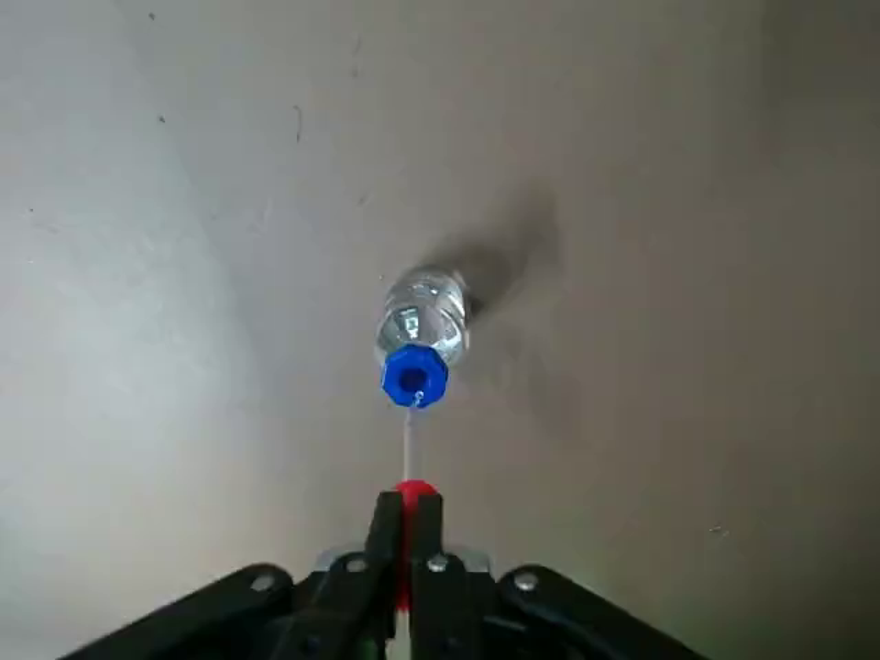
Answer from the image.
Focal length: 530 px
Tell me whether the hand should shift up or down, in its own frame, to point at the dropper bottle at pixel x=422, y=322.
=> The gripper should go up.
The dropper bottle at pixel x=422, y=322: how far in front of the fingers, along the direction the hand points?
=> About 0.163m, forward only.
